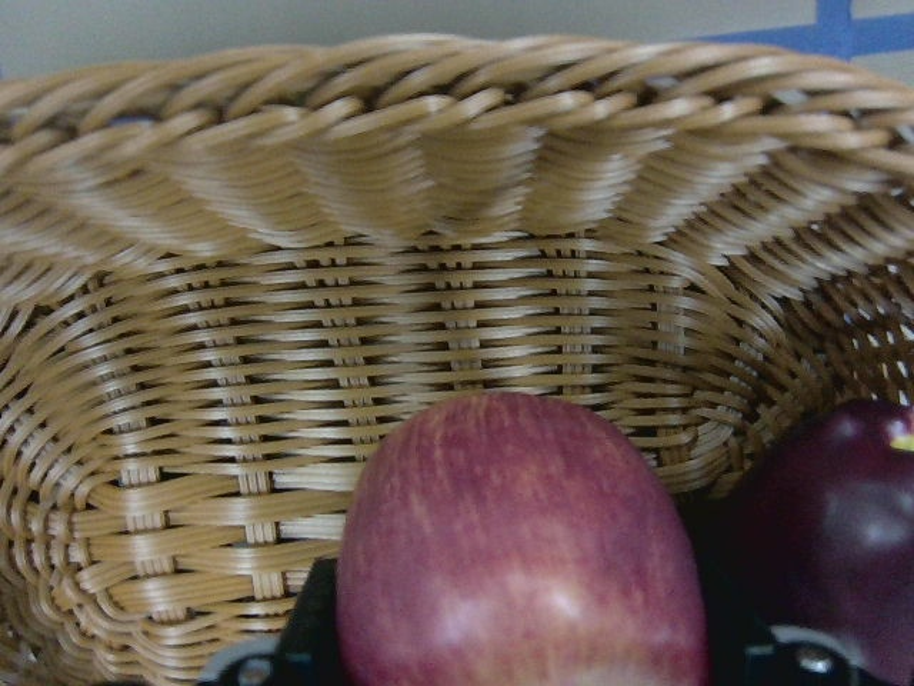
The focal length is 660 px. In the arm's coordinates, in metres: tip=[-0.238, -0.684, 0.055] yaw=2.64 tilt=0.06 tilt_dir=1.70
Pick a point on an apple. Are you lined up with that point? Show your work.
Apple: at (516, 550)
Going straight down, the gripper lands at: (495, 518)
Error right in the image ≈ -0.002 m
Error up in the image ≈ 0.026 m (measured parallel to the ground, though from here the point appears below the landing spot)
Image right, in the arm's axes = (cos(yaw), sin(yaw)) = (cos(2.64), sin(2.64)) = (-0.877, 0.481)
Image up, in the arm's axes = (-sin(yaw), cos(yaw)) = (-0.481, -0.877)
Move = error right × image right + error up × image up = -0.002 × (-0.877, 0.481) + 0.026 × (-0.481, -0.877) = (-0.011, -0.024) m
Target = tip + move = (-0.238, -0.684) + (-0.011, -0.024) = (-0.249, -0.708) m
Length of the move = √((-0.011)² + (-0.024)²) = 0.026 m
Lined up (within 0.02 m)? 0.026 ≥ 0.02, so no
